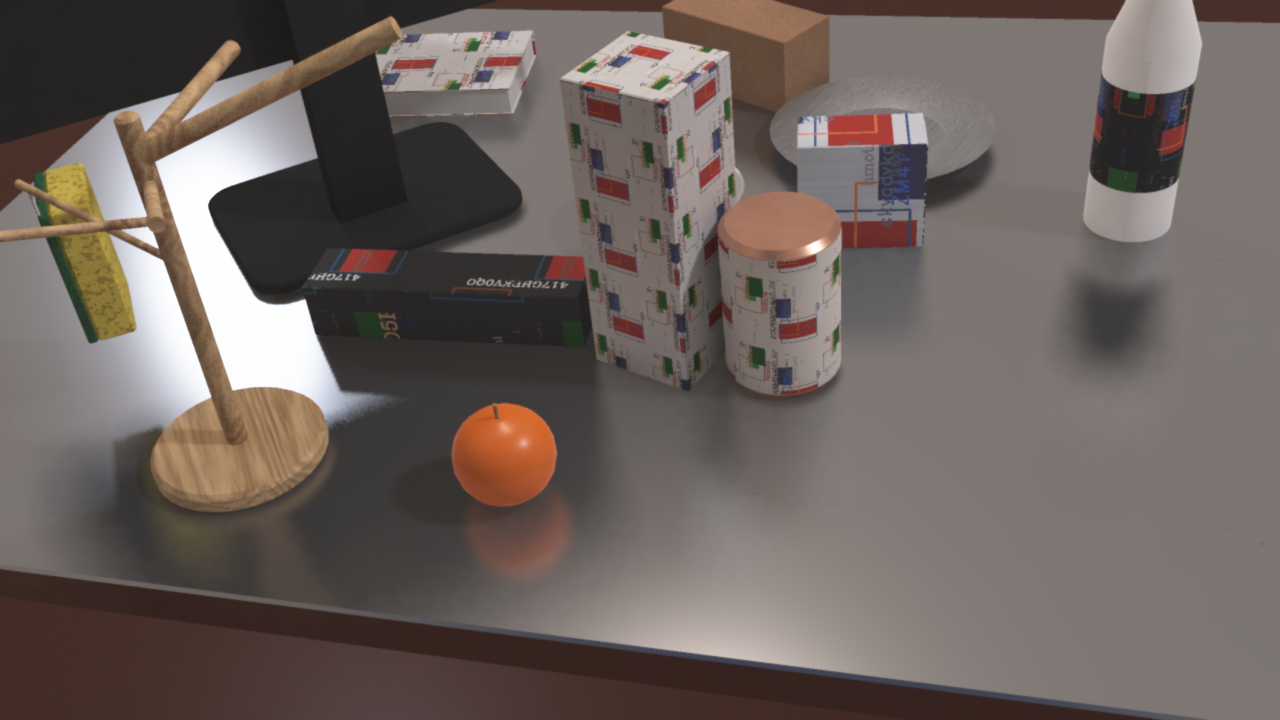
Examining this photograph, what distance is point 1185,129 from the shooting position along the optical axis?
93.3cm

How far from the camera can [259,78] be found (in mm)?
1312

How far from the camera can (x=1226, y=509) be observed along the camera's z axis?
764mm

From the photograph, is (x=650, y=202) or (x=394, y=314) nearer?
(x=650, y=202)

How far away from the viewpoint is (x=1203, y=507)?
30.18 inches

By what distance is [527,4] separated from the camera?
3.48 meters

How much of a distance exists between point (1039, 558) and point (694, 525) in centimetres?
18.9

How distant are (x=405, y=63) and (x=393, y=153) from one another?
22.4 cm

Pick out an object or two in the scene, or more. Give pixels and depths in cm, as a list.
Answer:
- can [781, 292]: 82.0 cm
- box [653, 200]: 80.7 cm

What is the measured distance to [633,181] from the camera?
0.81 meters

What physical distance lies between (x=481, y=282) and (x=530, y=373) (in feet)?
0.23

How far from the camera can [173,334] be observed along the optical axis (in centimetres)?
98.6

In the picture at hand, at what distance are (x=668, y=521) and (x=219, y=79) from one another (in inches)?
18.69

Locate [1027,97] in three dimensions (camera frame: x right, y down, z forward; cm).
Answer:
(32.2, -21.8, 115.4)

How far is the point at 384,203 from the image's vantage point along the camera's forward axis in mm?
1077

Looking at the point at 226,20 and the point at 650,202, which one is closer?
the point at 650,202

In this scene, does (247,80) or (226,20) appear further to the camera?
(247,80)

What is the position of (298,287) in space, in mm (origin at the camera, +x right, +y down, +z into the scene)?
(-250, -53, 1016)
